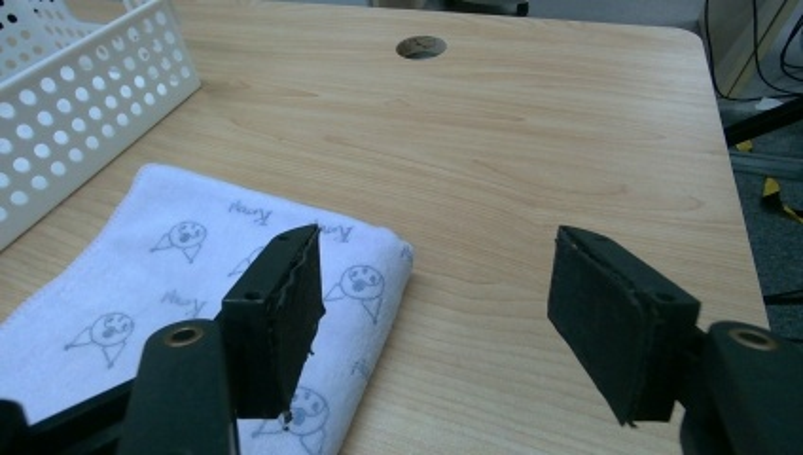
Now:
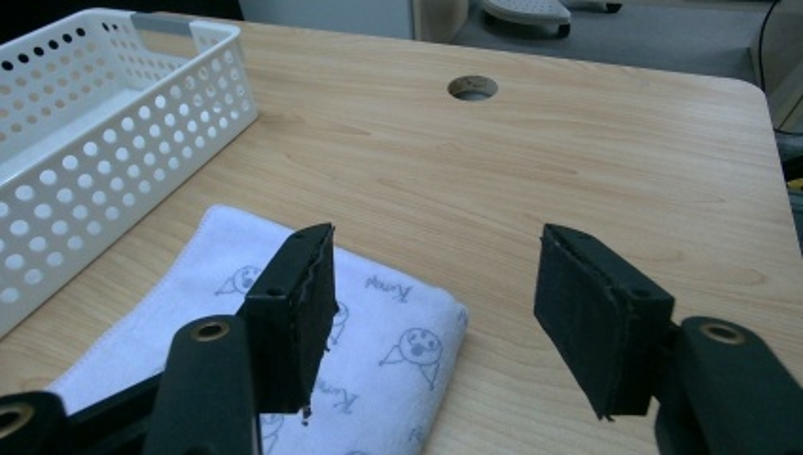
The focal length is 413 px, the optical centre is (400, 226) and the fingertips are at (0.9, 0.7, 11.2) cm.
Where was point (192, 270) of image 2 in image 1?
[125, 229]
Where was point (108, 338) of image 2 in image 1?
[33, 302]
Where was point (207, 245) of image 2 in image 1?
[141, 204]
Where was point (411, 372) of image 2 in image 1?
[353, 307]
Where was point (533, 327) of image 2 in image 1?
[482, 264]
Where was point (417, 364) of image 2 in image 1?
[359, 299]
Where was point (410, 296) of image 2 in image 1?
[351, 235]
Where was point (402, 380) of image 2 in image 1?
[343, 315]
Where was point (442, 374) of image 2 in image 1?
[385, 308]
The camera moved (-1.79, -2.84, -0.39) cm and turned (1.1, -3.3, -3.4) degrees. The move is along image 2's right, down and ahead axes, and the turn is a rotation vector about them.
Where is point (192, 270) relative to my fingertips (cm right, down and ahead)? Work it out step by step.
In image 1: (125, 229)
Lens distortion: small
Without the rotation = (125, 229) rotated by (-1.1, 3.3, 3.4) degrees = (158, 222)
Disparity in y = 222 − 270 = -48 px
Pixels from centre = 222 − 226 = -4 px
Depth = (focal length × move down − pixels from centre × move ahead) / disparity = (413 × (-2.84) − (-4) × (-0.39)) / (-48) = (-1172.92 − 1.56) / (-48) = -1174.48 / (-48) = 24.5 cm
Right of the camera = (x − centre x) × depth / focal length = (192 − 400) × 24.5 / 413 = -12.3 cm
Down from the camera = (y − centre y) × depth / focal length = (270 − 226) × 24.5 / 413 = 2.6 cm
Offset = (right, down, depth) − fingertips = (-12.3, 2.6, 24.5) − (0.9, 0.7, 11.2) = (-13.2, 1.9, 13.3) cm
Between the fingers? no
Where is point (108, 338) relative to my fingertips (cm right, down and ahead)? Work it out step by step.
In image 1: (33, 302)
Lens distortion: small
Without the rotation = (33, 302) rotated by (-1.1, 3.3, 3.4) degrees = (69, 286)
Disparity in y = 286 − 338 = -52 px
Pixels from centre = 286 − 226 = 60 px
Depth = (focal length × move down − pixels from centre × move ahead) / disparity = (413 × (-2.84) − 60 × (-0.39)) / (-52) = (-1172.92 − (-23.4)) / (-52) = -1149.52 / (-52) = 22.1 cm
Right of the camera ≈ -15.8 cm
Down from the camera ≈ 6.0 cm
Offset = (right, down, depth) − fingertips = (-15.8, 6.0, 22.1) − (0.9, 0.7, 11.2) = (-16.7, 5.3, 10.9) cm
Between the fingers? no
